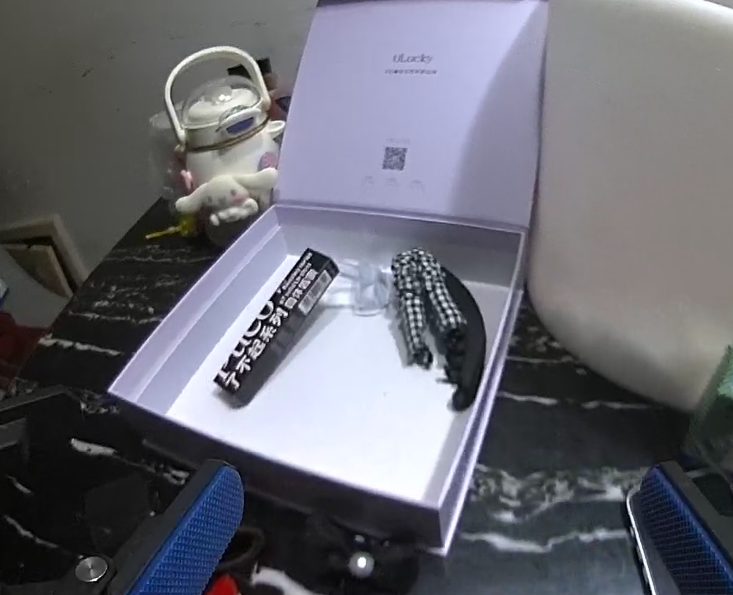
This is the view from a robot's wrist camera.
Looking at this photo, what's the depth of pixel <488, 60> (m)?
0.346m

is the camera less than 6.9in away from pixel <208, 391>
no

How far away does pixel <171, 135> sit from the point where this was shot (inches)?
18.0in

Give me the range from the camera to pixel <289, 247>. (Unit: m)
0.451m

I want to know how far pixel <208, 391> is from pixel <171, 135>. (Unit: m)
0.275m

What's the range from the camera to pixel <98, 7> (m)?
0.590m

